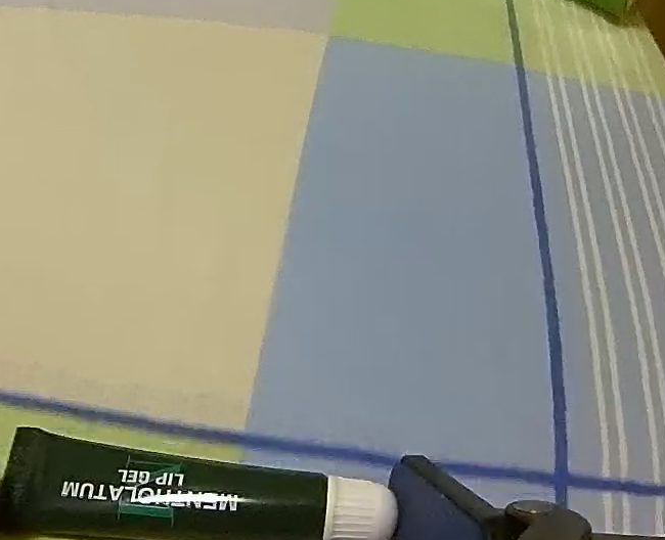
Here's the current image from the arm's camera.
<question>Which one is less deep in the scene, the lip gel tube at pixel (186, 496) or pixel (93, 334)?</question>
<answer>lip gel tube at pixel (186, 496)</answer>
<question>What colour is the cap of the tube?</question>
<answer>The cap is white.</answer>
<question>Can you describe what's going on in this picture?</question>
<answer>A dark tube of Mentholatum lip gel lies near the bottom edge on a cloth patterned with cream, blue and green blocks and stripes. The tip of a dark blue and black gripper is beside its capped end. Part of a green object peeks in at the top right corner.</answer>
